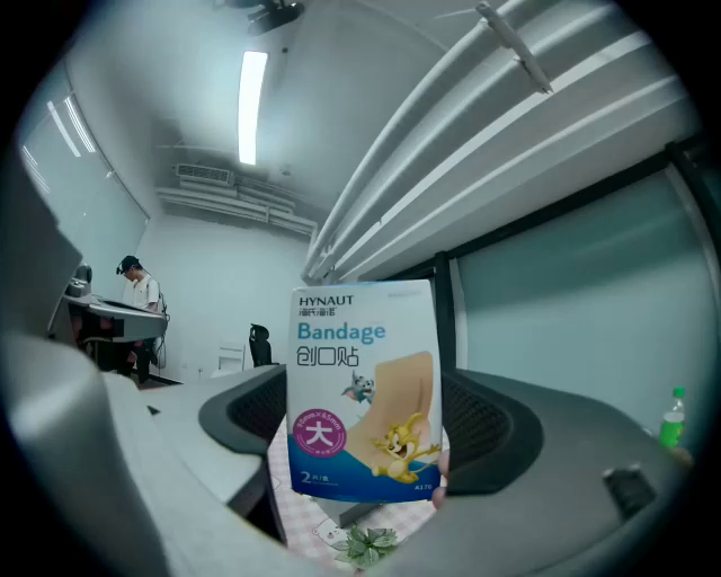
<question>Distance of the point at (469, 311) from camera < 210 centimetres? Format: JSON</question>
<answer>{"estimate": true}</answer>
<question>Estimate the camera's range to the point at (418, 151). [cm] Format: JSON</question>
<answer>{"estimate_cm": 70.7}</answer>
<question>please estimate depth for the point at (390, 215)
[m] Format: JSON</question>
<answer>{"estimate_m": 1.277}</answer>
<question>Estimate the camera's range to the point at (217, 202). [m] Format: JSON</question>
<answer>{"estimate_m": 2.010}</answer>
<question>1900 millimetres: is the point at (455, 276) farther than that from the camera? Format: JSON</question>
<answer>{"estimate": false}</answer>
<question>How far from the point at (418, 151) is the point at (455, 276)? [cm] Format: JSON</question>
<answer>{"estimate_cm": 90.2}</answer>
